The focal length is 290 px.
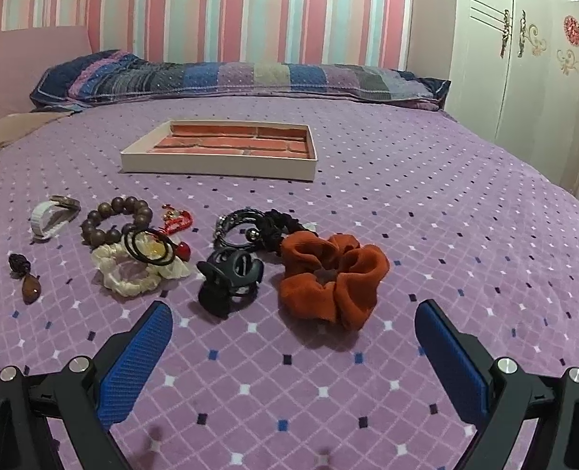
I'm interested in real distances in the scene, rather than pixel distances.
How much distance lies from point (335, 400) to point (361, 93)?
4.394ft

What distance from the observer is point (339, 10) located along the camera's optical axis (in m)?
1.467

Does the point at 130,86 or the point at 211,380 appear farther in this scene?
the point at 130,86

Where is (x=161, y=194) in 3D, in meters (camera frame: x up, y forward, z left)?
(0.054, 0.379, 0.177)

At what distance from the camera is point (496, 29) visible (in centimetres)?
98.6

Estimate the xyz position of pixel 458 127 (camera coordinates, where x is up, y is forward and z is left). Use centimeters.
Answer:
(44.0, 101.9, -70.5)

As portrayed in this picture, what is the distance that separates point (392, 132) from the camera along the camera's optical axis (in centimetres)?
76.4

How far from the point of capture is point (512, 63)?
42.62 inches

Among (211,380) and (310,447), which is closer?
(310,447)

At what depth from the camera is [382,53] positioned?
1.627 meters

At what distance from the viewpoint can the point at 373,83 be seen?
126.1 cm

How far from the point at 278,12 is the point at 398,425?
2.027 m

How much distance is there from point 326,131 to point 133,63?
147.5 centimetres

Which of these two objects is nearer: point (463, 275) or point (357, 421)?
point (357, 421)

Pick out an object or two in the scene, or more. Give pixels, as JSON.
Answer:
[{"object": "black hair tie", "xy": [149, 244]}]

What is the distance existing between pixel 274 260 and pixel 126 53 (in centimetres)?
199.1

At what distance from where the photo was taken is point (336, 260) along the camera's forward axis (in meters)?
0.238

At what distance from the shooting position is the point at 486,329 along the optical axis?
209 mm
